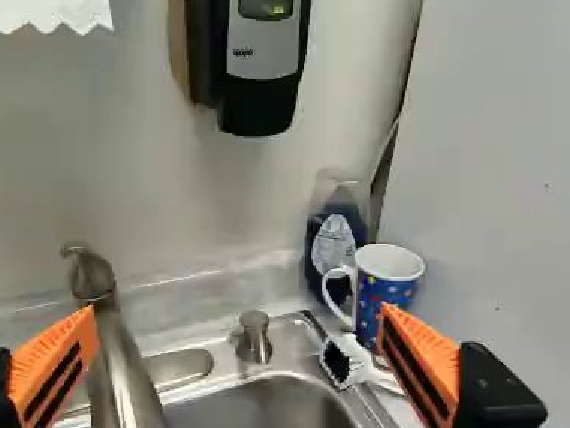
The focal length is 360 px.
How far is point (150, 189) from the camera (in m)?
0.485
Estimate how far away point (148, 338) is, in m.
0.549
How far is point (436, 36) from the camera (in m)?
0.413
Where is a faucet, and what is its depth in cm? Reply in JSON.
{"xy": [127, 419], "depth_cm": 23.5}
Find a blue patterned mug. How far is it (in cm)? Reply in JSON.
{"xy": [388, 273], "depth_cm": 47.7}
